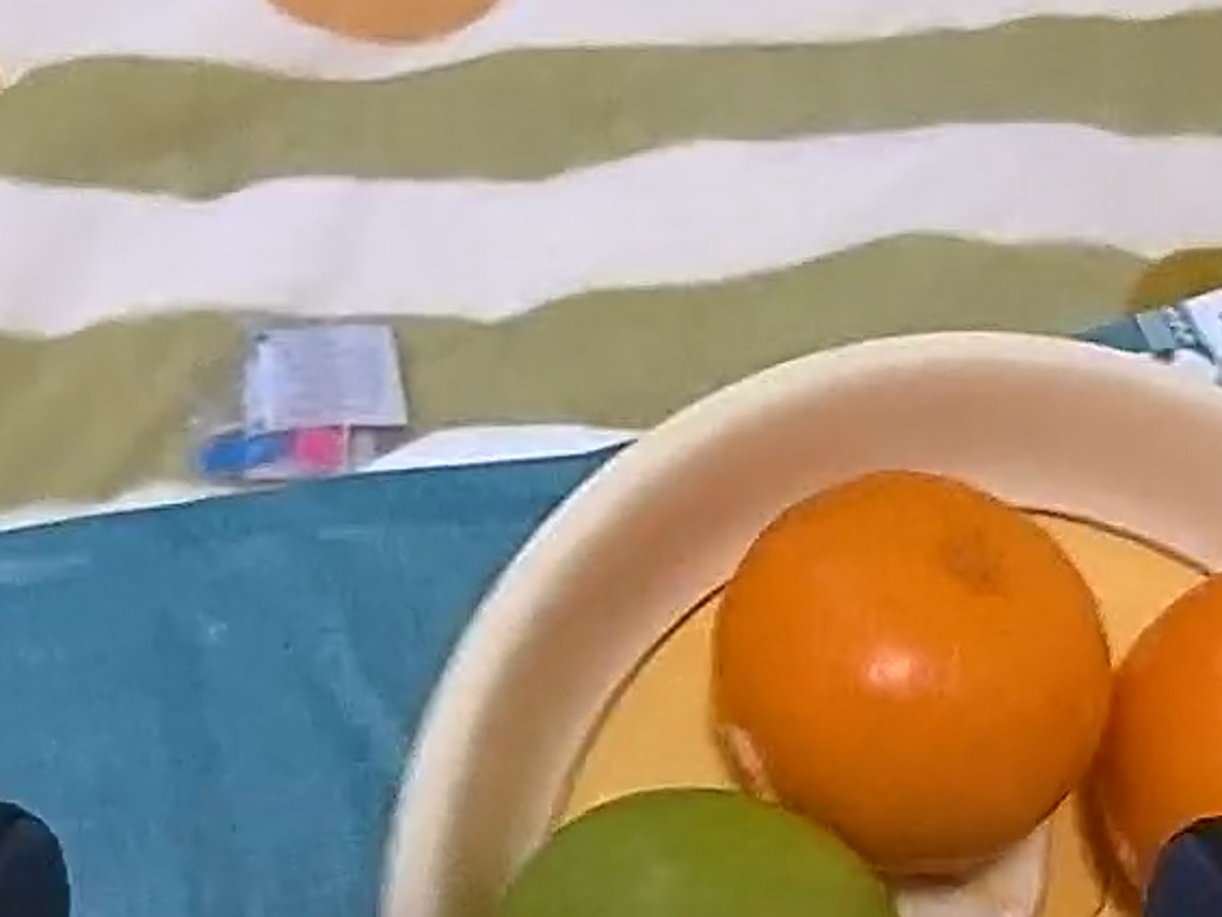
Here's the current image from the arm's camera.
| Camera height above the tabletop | 19.7 centimetres. |
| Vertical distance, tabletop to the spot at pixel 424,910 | 3.3 centimetres. |
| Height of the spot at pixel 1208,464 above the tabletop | 2.1 centimetres. |
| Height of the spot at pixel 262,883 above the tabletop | 0.0 centimetres. |
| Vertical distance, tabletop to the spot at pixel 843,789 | 3.5 centimetres. |
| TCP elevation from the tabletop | 6.9 centimetres. |
